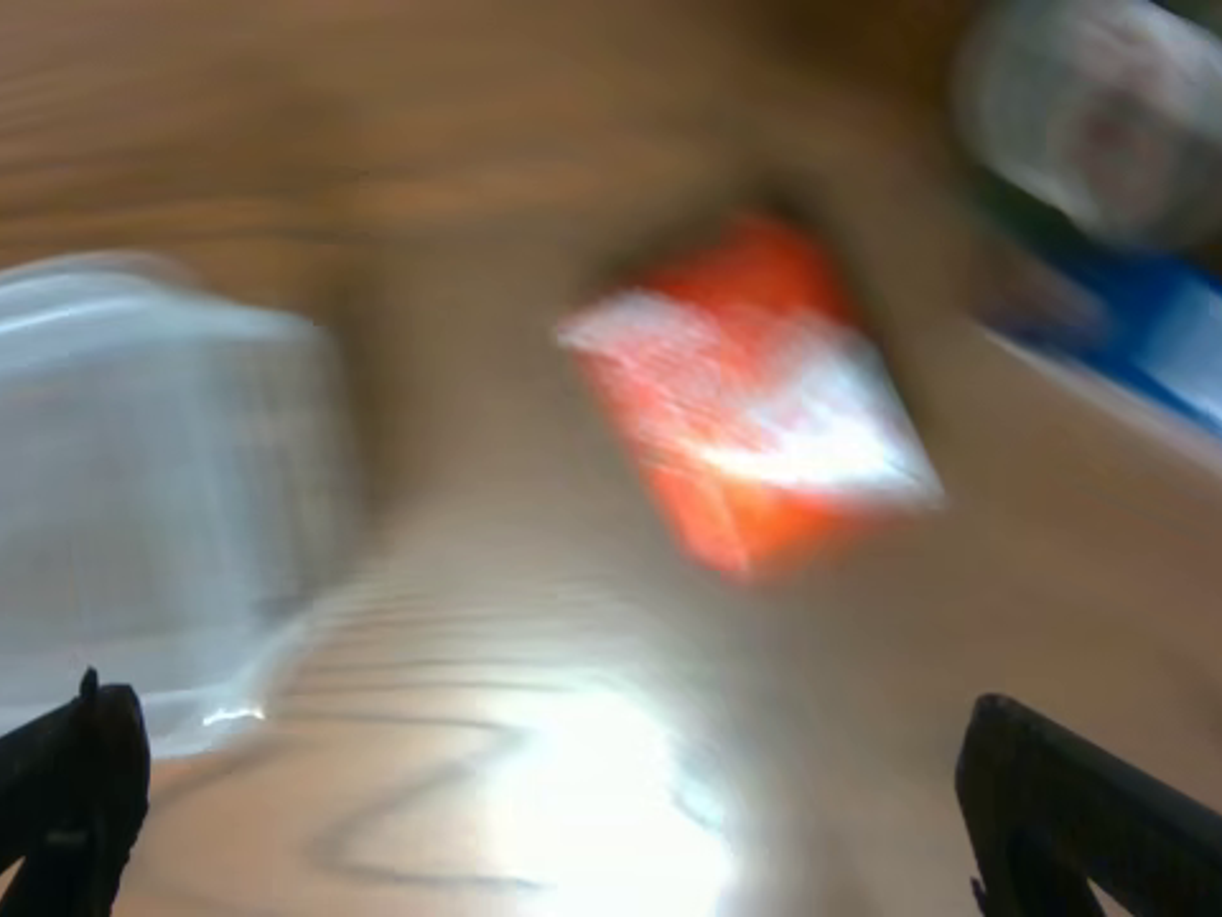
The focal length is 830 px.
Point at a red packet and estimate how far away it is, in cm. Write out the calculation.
Position in the image: (729, 360)
Endpoints: (672, 263), (830, 539)
Apparent size = sqrt((830 - 672)^2 + (539 - 263)^2) = 318 px
Real size: about 9.4 cm
Depth = focal length * real size / apparent size = 830 * 9.4 / 318 = 24.5 cm
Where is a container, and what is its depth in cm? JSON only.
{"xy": [52, 500], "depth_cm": 33.4}
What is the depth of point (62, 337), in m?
0.325
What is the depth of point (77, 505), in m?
0.332
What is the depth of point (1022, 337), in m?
0.254
